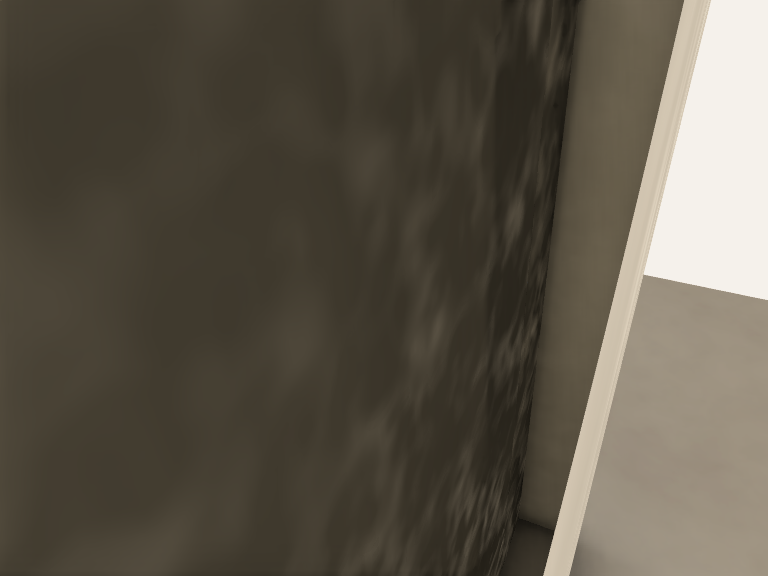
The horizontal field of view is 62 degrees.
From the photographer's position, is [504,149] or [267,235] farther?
[504,149]

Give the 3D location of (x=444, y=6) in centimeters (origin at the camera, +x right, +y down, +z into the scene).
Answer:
(2.0, -9.4, 21.5)

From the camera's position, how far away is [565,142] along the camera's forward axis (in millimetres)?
498

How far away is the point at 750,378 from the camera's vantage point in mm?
1021

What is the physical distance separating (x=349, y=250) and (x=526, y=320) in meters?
0.37

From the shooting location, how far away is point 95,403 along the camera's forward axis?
4.37 inches

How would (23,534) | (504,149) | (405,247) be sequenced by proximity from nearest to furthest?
(23,534) → (405,247) → (504,149)

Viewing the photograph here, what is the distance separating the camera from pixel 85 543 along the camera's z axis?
4.58 inches

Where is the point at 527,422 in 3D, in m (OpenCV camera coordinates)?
(0.159, 0.149, 0.714)

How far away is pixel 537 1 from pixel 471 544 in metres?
0.42

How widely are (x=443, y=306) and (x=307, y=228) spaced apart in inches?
5.61

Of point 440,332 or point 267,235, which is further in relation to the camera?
point 440,332

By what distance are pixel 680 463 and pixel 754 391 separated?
0.20m

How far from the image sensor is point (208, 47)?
0.12m

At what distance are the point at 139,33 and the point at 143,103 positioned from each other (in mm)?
11

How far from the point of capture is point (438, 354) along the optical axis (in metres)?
0.31

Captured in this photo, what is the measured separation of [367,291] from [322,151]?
6.0 cm

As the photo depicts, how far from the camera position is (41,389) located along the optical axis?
0.10 metres

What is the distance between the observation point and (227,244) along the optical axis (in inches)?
5.32

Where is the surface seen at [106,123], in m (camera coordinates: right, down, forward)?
(-0.043, -0.025, 0.100)

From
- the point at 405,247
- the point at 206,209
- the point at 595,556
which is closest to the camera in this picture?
the point at 206,209

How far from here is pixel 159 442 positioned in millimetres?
129
